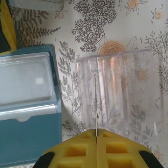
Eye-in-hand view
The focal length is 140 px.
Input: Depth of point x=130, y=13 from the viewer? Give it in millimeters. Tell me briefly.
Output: Somewhere near 191 millimetres.
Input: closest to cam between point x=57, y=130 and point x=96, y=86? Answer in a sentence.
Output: Point x=57, y=130 is in front.
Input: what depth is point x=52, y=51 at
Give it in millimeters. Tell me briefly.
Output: Depth: 196 millimetres.
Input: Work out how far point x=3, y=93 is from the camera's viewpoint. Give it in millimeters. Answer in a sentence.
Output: Its depth is about 193 millimetres.
